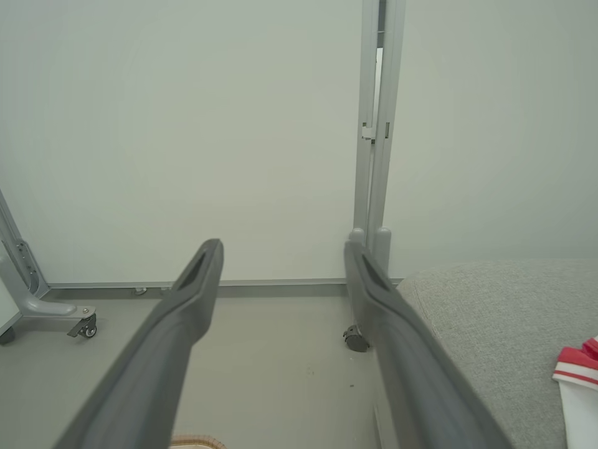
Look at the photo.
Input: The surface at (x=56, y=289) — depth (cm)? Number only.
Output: 90.8
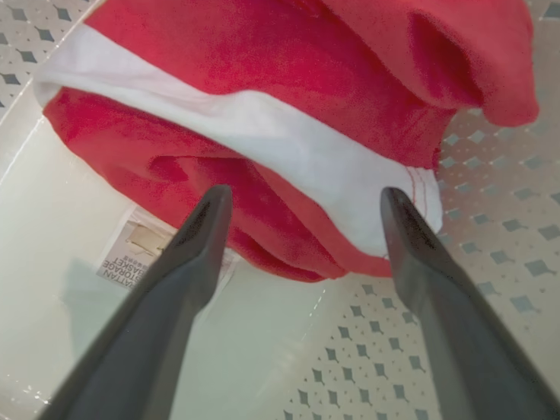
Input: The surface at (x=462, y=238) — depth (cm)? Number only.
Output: 16.0
